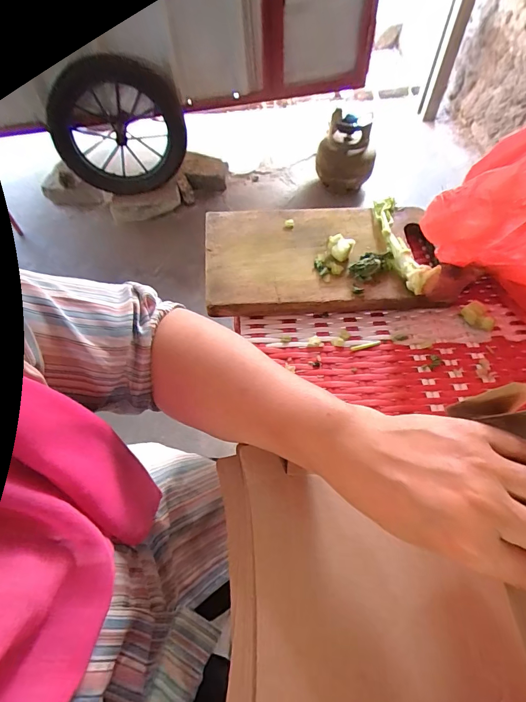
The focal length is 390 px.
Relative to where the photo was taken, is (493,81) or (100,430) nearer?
(100,430)

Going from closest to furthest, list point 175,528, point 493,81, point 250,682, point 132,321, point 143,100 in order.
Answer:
point 250,682
point 132,321
point 175,528
point 143,100
point 493,81

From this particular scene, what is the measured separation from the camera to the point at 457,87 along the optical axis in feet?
6.879

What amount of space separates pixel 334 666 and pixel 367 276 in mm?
319

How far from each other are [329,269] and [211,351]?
0.574 feet

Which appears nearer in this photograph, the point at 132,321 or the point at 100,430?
the point at 100,430

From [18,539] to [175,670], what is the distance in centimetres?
22.8

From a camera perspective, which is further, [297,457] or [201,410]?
[201,410]

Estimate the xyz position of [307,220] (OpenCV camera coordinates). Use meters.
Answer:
(0.051, -0.151, 0.455)

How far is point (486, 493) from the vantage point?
7.72 inches

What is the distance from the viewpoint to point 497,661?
243 mm

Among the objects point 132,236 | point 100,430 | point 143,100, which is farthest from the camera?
point 132,236

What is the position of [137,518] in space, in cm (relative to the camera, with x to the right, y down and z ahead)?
(-9.8, 13.0, 30.7)

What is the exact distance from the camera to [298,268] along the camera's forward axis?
16.20 inches

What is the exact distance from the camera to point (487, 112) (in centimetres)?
188.8

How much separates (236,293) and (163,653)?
34.1 centimetres

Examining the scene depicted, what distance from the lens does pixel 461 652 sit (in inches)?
9.66

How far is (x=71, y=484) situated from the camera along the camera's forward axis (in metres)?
0.248

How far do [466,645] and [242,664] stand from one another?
14.1cm

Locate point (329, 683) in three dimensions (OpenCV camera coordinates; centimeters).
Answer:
(3.9, 19.6, 23.2)

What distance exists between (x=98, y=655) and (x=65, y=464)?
0.121 m

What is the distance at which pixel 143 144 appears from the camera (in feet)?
4.730

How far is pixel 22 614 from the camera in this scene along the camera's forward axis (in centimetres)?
20.5
